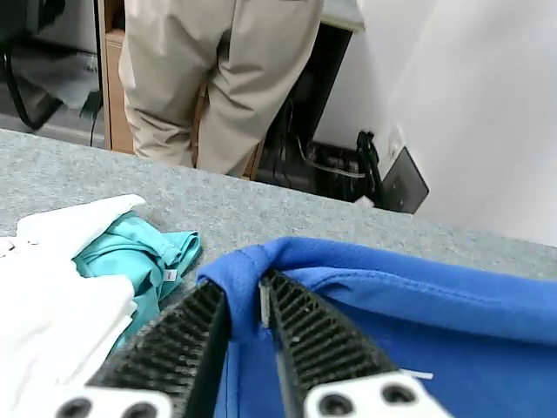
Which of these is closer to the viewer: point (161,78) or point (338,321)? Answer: Point (338,321)
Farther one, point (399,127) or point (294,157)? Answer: Point (294,157)
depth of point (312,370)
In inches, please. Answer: 3.3 inches
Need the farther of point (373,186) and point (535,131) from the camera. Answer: Point (373,186)
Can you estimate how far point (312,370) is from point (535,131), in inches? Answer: 35.7 inches
